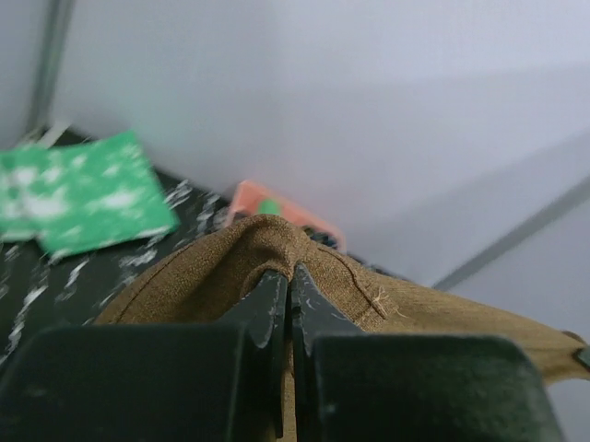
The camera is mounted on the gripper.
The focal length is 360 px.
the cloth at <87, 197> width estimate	0.267 metres.
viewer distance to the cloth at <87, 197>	0.654 metres.
